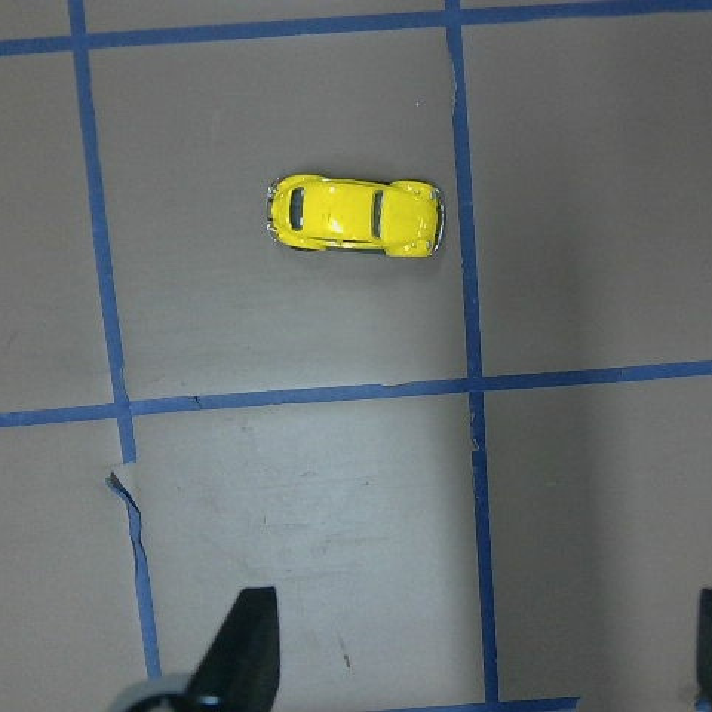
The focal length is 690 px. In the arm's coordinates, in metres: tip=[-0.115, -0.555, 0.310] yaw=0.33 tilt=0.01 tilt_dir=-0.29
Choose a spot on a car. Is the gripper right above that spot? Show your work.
Car: pixel (315, 211)
Where the gripper would land: (443, 390)
Gap right in the image ≈ -0.080 m
Gap up in the image ≈ 0.118 m
Image right, in the arm's axes = (cos(yaw), sin(yaw)) = (cos(0.33), sin(0.33)) = (0.946, 0.324)
Image up, in the arm's axes = (-sin(yaw), cos(yaw)) = (-0.324, 0.946)
Move = gap right * image right + gap up * image up = -0.080 * (0.946, 0.324) + 0.118 * (-0.324, 0.946) = (-0.114, 0.086) m
Goal = tip + move = (-0.115, -0.555) + (-0.114, 0.086) = (-0.229, -0.469) m
Distance to move = sqrt((-0.114)^2 + 0.086^2) = 0.143 m
Lined up (within 0.02 m)? 0.143 >= 0.02, so no
